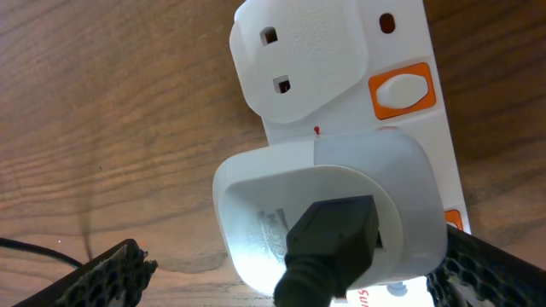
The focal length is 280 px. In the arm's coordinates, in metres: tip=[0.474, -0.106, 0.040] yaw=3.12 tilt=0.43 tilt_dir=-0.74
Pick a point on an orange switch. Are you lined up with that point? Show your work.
Orange switch: pixel (401, 89)
Where the gripper would land: (269, 253)
Offset right in the image ≈ 0.040 m
Offset up in the image ≈ 0.056 m
Image right, in the arm's axes = (cos(yaw), sin(yaw)) = (cos(3.12), sin(3.12)) = (-1.000, 0.022)
Image up, in the arm's axes = (-sin(yaw), cos(yaw)) = (-0.022, -1.000)
Move = offset right × image right + offset up × image up = 0.040 × (-1.000, 0.022) + 0.056 × (-0.022, -1.000) = (-0.041, -0.055) m
Target = tip + move = (0.474, -0.106) + (-0.041, -0.055) = (0.433, -0.161) m
Distance to move = √((-0.041)² + (-0.055)²) = 0.069 m
Lined up (within 0.02 m)? 0.069 ≥ 0.02, so no
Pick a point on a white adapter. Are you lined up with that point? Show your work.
White adapter: pixel (257, 205)
Where the gripper would land: (269, 253)
Offset right in the image ≈ -0.001 m
Offset up in the image ≈ 0.019 m
Image right, in the arm's axes = (cos(yaw), sin(yaw)) = (cos(3.12), sin(3.12)) = (-1.000, 0.022)
Image up, in the arm's axes = (-sin(yaw), cos(yaw)) = (-0.022, -1.000)
Move = offset right × image right + offset up × image up = -0.001 × (-1.000, 0.022) + 0.019 × (-0.022, -1.000) = (0.001, -0.019) m
Target = tip + move = (0.474, -0.106) + (0.001, -0.019) = (0.475, -0.125) m
Distance to move = √(0.001² + (-0.019)²) = 0.019 m
Lined up (within 0.02 m)? 0.019 < 0.02, so yes
